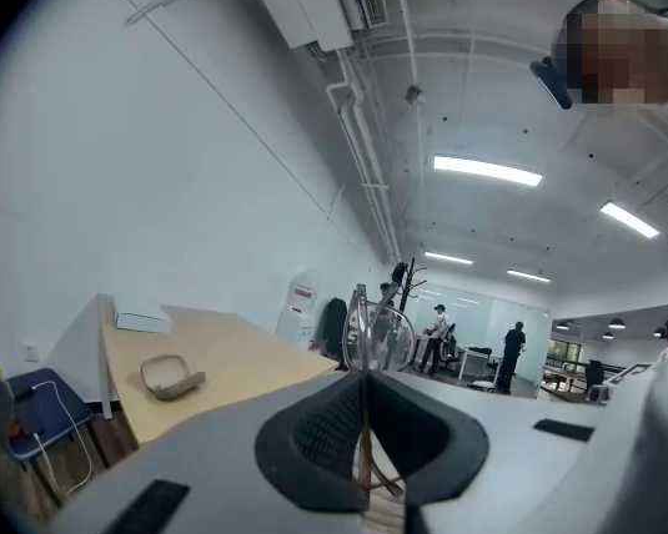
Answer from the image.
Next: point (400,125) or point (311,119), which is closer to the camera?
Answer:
Point (311,119)
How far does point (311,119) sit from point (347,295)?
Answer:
2.84 meters
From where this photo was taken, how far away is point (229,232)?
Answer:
1.34 meters
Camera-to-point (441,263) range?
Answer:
4.68 meters
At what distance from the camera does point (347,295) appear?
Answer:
3.55 meters
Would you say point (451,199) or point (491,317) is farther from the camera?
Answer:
Point (491,317)
